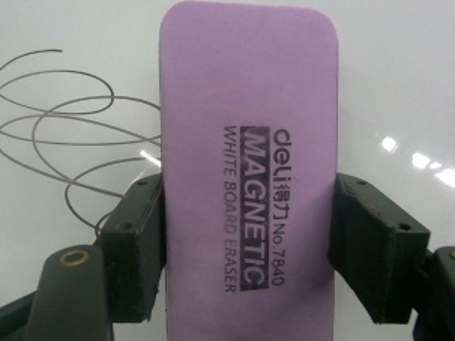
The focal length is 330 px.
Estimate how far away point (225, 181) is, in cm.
9.0
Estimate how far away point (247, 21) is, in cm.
8.9
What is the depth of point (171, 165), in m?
0.09
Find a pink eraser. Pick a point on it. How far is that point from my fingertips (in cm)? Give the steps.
Where the fingertips would meet: pixel (244, 205), depth ≈ 11.2 cm
Pink eraser: pixel (248, 56), depth ≈ 8.9 cm
Forward = object depth − fingertip depth = 8.9 − 11.2 = -2.3 cm
Right of the fingertips ≈ -0.1 cm
Down from the fingertips ≈ -4.3 cm
Total distance = √(forward² + right² + down²) = √((-2.3)² + (-0.1)² + (-4.3)²) = 4.9 cm
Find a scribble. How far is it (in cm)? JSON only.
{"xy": [41, 114], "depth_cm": 16.1}
